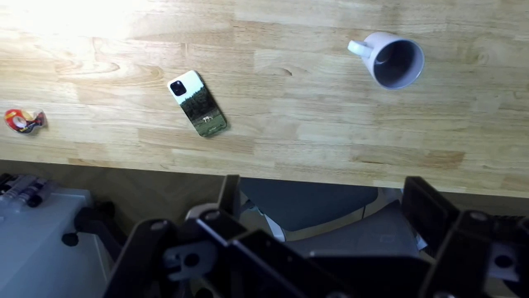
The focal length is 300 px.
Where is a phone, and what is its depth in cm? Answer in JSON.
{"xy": [190, 92], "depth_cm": 66.8}
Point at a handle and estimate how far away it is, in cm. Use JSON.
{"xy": [358, 48], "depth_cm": 52.0}
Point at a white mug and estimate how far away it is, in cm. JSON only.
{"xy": [391, 54], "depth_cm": 61.0}
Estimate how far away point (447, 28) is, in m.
0.591
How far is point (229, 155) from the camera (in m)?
0.759
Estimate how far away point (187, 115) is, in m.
0.696
